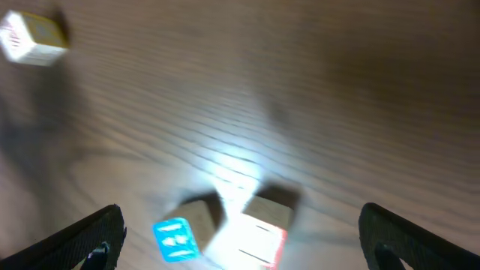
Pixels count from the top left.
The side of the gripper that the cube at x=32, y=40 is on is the left.
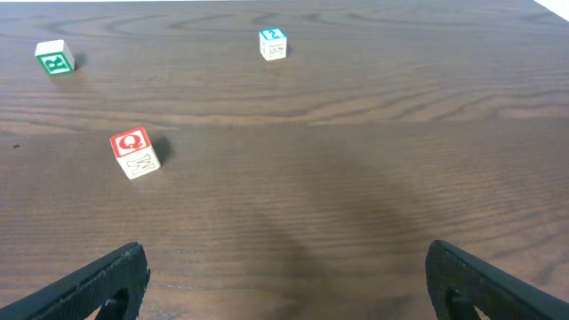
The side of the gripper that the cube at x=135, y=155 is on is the left.
